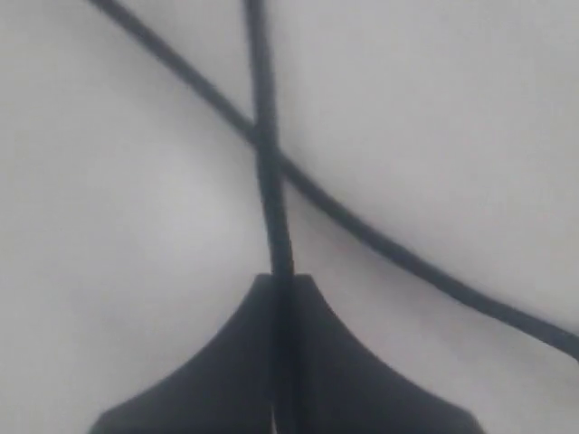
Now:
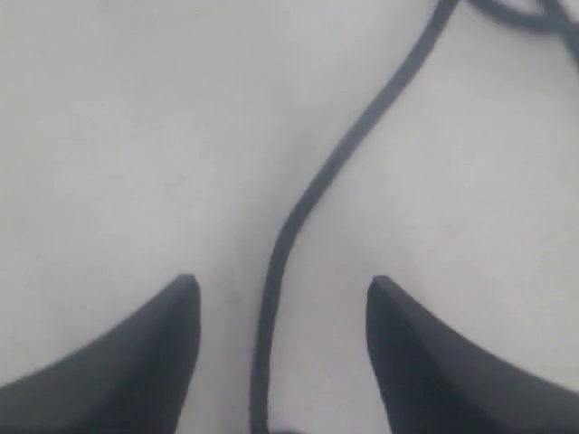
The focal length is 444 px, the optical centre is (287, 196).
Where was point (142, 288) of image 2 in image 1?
out of view
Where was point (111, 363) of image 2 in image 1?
on the gripper
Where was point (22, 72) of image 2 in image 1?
out of view
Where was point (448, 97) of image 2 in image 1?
[135, 167]
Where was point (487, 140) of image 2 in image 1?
[195, 196]
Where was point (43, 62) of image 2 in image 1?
out of view
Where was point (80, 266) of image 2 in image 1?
out of view
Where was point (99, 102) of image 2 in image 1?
out of view
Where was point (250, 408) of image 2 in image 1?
out of view
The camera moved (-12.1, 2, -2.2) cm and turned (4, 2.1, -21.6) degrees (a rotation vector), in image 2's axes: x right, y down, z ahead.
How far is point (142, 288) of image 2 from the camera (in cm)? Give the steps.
Match in image 1: out of view, so can't triangulate
Estimated depth ≈ 17.0 cm
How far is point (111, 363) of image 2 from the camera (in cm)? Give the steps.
Match in image 1: it moves with the camera, so can't triangulate
Estimated depth ≈ 7.1 cm
